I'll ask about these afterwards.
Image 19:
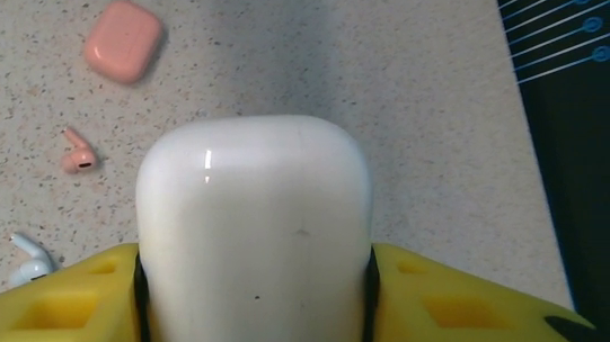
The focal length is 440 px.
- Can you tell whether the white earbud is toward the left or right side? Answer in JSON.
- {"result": "left"}
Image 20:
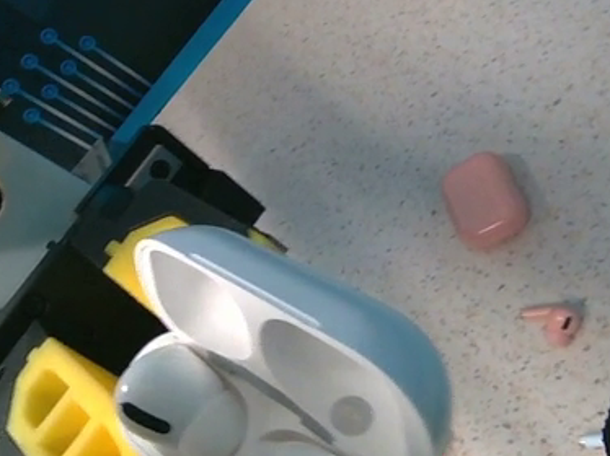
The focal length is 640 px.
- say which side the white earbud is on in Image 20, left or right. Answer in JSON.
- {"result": "left"}
